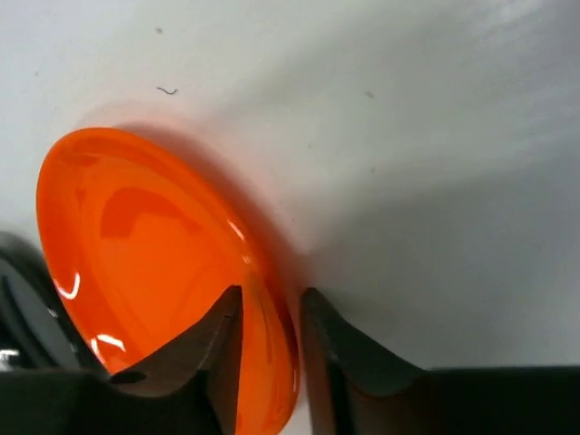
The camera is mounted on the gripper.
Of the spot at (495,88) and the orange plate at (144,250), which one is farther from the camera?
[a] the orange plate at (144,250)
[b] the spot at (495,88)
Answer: a
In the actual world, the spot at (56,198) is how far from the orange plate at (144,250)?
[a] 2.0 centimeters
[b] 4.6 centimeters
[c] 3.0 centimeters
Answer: b
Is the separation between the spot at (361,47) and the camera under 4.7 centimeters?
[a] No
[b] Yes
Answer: a
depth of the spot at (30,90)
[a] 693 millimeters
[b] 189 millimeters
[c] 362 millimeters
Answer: b
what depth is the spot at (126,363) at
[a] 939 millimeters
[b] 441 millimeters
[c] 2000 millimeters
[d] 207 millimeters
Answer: d
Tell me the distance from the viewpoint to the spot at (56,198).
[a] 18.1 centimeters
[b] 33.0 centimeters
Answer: a
